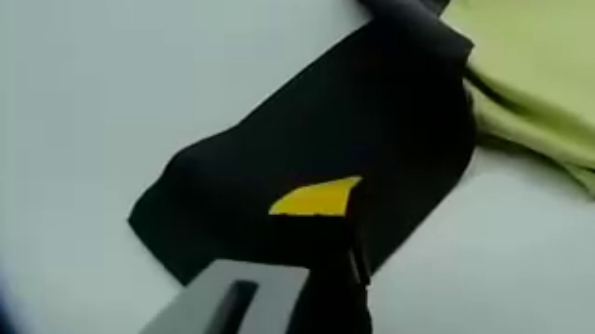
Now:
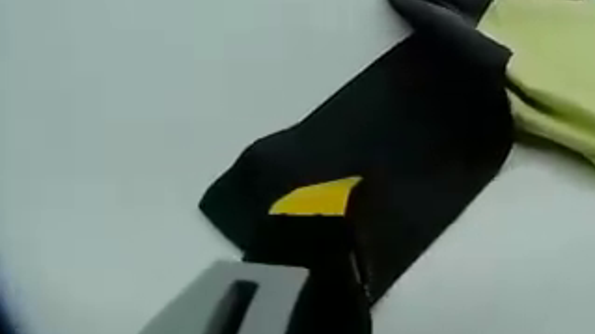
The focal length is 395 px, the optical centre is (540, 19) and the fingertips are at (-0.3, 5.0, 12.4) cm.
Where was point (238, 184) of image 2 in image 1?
[171, 193]
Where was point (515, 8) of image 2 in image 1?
out of view
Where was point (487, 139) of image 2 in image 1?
[447, 142]
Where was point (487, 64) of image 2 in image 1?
[446, 57]
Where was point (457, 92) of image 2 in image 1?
[414, 88]
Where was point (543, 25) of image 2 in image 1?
[517, 10]
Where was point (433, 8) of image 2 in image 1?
out of view
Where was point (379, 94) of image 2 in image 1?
[317, 95]
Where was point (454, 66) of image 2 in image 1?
[410, 59]
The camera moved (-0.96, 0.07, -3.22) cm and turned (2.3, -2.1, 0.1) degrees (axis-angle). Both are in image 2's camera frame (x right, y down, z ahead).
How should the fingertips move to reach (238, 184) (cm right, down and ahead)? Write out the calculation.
In image 1: (171, 193)
Lens distortion: too large to triangulate
Depth ≈ 12.7 cm
Right of the camera ≈ -13.7 cm
Down from the camera ≈ 7.5 cm
Offset = (right, down, depth) − fingertips = (-13.7, 7.5, 12.7) − (-0.3, 5.0, 12.4) = (-13.4, 2.5, 0.3) cm
If I closed now, would that point be between the fingertips? no
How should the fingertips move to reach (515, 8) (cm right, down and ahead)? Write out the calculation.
In image 1: out of view, so can't triangulate
Depth ≈ 37.8 cm
Right of the camera = (x − centre x) × depth ÷ focal length = (515 − 540) × 37.8 ÷ 395 = -2.4 cm
Down from the camera = (y − centre y) × depth ÷ focal length = (8 − 19) × 37.8 ÷ 395 = -1.1 cm
Offset = (right, down, depth) − fingertips = (-2.4, -1.1, 37.8) − (-0.3, 5.0, 12.4) = (-2.1, -6.1, 25.4) cm
If I closed now, would that point be between the fingertips? no
